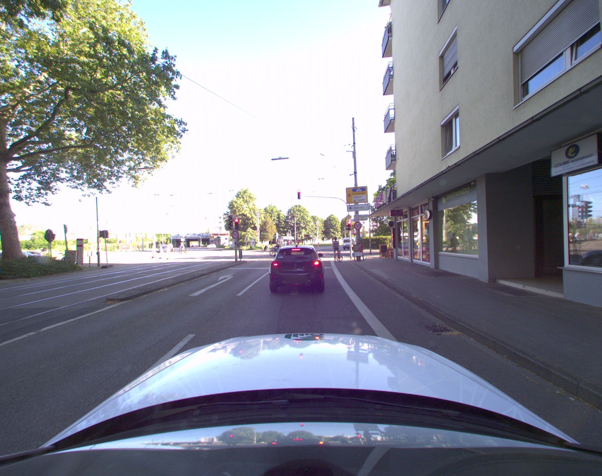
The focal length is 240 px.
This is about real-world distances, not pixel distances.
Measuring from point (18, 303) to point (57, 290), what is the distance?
89.1 inches

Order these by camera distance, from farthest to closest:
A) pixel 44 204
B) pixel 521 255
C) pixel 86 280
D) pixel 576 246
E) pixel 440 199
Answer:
1. pixel 44 204
2. pixel 86 280
3. pixel 440 199
4. pixel 521 255
5. pixel 576 246

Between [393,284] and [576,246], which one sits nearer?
[576,246]

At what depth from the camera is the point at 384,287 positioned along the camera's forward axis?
7.88m

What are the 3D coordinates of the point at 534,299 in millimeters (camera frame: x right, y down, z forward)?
(4895, 1267, 4980)

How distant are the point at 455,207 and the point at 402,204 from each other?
3.11 m

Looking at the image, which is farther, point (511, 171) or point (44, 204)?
point (44, 204)

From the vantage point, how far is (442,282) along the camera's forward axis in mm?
7214

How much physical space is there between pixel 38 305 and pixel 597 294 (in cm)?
1223

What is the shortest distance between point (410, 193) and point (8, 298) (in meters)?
14.2

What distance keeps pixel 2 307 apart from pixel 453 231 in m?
14.9

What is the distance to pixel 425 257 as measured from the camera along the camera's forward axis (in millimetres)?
11897

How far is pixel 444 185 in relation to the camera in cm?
853

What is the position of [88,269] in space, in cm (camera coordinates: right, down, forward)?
(-1540, 224, 1731)

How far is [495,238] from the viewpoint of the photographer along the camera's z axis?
23.0 ft

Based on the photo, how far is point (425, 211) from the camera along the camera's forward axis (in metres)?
11.0

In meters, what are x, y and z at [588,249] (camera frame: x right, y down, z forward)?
(5.33, 0.22, 4.43)

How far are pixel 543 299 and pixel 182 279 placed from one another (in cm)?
1070

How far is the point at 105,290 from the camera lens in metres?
8.07

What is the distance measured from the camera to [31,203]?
17779 millimetres

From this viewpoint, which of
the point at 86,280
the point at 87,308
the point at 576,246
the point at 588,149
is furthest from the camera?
the point at 86,280

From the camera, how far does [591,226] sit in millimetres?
4446

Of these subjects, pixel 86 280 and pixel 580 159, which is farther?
pixel 86 280
